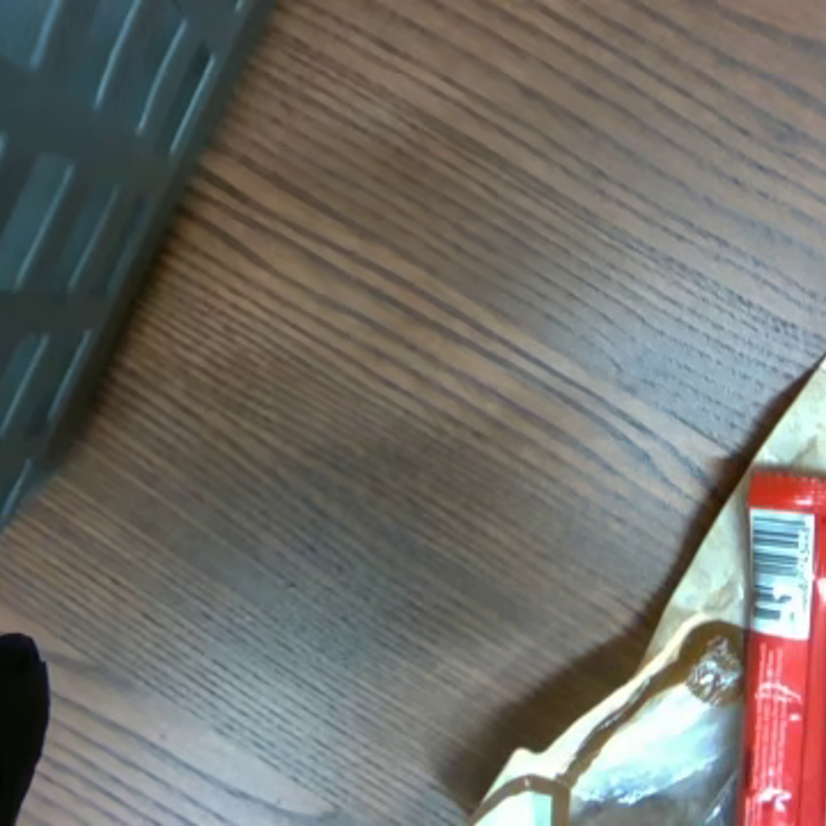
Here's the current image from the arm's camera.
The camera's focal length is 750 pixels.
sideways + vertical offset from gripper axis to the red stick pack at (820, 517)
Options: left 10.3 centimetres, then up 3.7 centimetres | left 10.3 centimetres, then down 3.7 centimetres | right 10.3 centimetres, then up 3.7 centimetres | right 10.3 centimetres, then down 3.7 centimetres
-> right 10.3 centimetres, then down 3.7 centimetres
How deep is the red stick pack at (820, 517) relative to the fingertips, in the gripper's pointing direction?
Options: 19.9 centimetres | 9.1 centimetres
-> 9.1 centimetres
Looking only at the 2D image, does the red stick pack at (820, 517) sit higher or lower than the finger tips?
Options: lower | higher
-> higher
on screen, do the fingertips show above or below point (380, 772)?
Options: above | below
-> above
